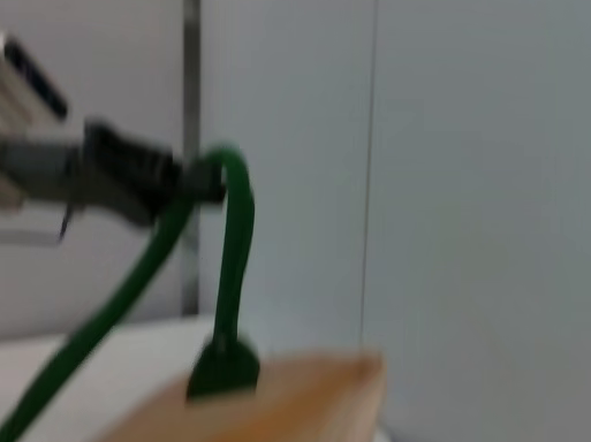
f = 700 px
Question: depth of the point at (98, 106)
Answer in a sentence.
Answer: Relative to the camera, the point at (98, 106) sits at a depth of 89.4 centimetres.

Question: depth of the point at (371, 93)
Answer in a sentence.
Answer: Relative to the camera, the point at (371, 93) sits at a depth of 62.6 centimetres.

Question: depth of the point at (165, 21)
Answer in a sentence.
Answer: Relative to the camera, the point at (165, 21) sits at a depth of 92.9 centimetres.

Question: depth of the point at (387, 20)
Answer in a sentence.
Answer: Relative to the camera, the point at (387, 20) sits at a depth of 59.8 centimetres.

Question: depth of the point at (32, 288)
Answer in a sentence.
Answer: Relative to the camera, the point at (32, 288) sits at a depth of 86.4 centimetres.

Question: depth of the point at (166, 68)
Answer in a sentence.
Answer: Relative to the camera, the point at (166, 68) sits at a depth of 93.9 centimetres.

